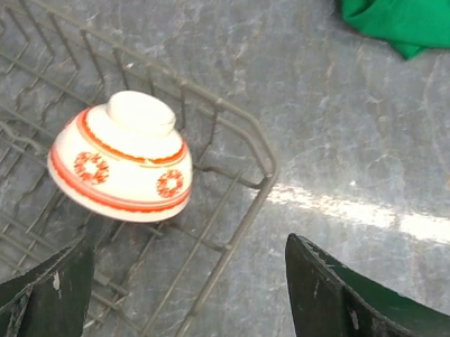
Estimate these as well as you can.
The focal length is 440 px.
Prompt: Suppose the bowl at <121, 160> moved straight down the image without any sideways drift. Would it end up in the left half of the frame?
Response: yes

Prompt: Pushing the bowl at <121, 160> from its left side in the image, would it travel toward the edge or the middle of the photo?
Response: the middle

